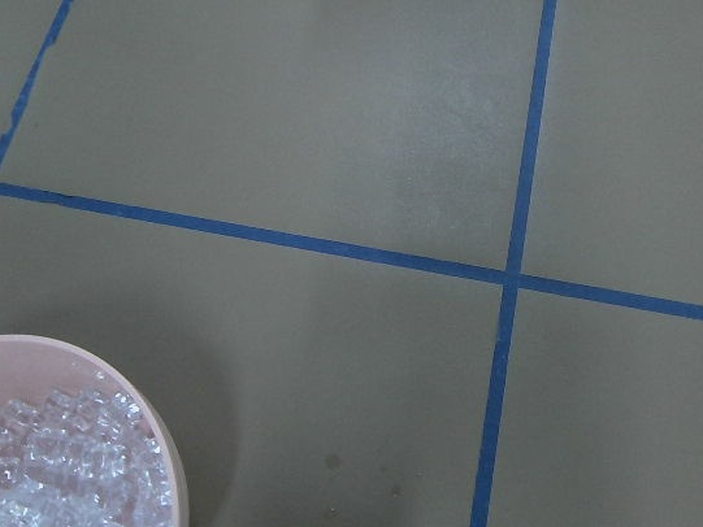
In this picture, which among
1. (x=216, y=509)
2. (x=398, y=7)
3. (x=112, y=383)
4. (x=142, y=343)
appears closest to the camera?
(x=112, y=383)

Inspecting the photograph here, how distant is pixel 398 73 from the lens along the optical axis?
1.557 feet

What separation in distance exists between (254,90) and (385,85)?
0.105 m

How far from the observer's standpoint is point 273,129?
0.467 m

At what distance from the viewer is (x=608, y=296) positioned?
0.410 metres

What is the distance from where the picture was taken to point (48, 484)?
35.9cm

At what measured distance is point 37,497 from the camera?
355mm

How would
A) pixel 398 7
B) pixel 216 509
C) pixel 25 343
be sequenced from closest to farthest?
pixel 25 343 < pixel 216 509 < pixel 398 7

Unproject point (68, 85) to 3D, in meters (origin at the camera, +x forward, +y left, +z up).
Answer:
(0.492, 0.231, 0.146)

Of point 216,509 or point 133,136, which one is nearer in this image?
point 216,509

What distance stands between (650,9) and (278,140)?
1.049 ft

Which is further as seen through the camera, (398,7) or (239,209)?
(398,7)

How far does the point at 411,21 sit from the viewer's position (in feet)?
1.603

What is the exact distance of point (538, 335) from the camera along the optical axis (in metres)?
0.405

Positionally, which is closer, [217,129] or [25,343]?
[25,343]

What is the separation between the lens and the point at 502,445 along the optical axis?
386mm

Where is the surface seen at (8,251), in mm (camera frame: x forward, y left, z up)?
(451, 255, 9)

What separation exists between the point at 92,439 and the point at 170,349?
0.076 m

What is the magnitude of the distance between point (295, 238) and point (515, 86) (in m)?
0.209

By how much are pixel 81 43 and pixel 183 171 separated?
0.157 m

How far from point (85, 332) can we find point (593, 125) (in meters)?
0.402

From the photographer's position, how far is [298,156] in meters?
0.458

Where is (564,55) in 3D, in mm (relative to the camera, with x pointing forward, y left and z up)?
(470, -169, 166)
